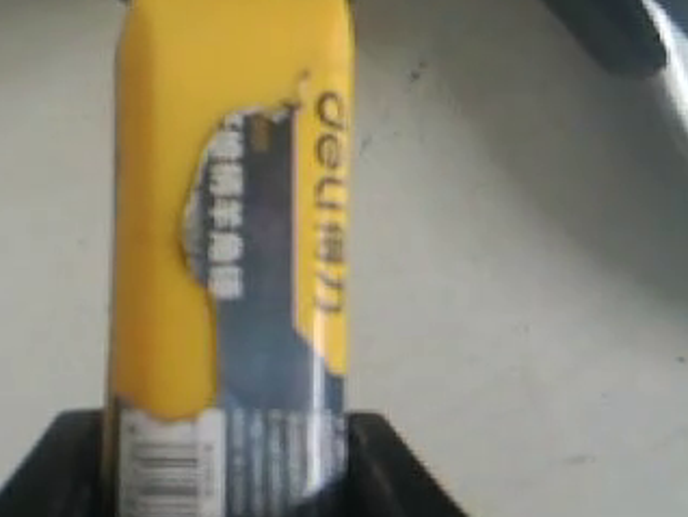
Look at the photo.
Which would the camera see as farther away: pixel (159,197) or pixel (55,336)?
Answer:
I think pixel (55,336).
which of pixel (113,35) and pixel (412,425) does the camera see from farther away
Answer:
It's pixel (412,425).
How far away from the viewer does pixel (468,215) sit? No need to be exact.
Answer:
Approximately 17 cm.
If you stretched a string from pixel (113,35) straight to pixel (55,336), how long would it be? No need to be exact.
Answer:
Looks like 5 cm.
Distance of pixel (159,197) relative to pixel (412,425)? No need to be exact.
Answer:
10 cm or so.
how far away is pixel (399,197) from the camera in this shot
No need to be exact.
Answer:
Maybe 16 cm.
